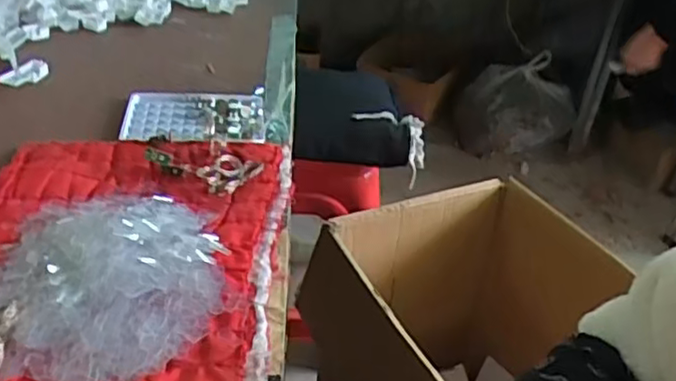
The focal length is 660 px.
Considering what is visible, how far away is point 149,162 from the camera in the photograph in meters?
0.553

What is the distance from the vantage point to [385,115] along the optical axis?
3.733ft

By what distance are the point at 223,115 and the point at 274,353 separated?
297mm

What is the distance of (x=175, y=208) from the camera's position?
50.8cm

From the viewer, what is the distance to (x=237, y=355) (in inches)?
15.85

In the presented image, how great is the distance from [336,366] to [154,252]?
0.493 meters

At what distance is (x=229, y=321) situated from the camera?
0.425m

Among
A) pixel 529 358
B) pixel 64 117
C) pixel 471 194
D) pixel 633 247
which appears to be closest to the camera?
pixel 64 117

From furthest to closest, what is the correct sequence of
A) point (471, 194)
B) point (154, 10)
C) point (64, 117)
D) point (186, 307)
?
1. point (471, 194)
2. point (154, 10)
3. point (64, 117)
4. point (186, 307)

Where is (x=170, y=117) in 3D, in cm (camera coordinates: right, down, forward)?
(-16.3, -7.1, 64.3)

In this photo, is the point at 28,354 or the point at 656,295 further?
the point at 28,354

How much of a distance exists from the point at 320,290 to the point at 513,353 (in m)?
0.442

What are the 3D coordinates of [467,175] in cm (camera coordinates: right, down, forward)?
(40.6, -4.6, 206.9)

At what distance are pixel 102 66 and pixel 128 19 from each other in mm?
121

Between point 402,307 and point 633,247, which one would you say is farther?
point 633,247

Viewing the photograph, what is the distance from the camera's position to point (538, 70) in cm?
206.4

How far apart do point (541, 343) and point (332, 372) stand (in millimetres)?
434

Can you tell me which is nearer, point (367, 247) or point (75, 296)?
point (75, 296)

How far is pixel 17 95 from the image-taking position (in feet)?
2.202

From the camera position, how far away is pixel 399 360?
725 mm

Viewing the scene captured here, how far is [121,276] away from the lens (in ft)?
1.394

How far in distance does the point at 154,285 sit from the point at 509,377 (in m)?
0.884

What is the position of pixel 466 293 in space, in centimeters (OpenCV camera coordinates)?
(21.0, 16.7, 107.7)
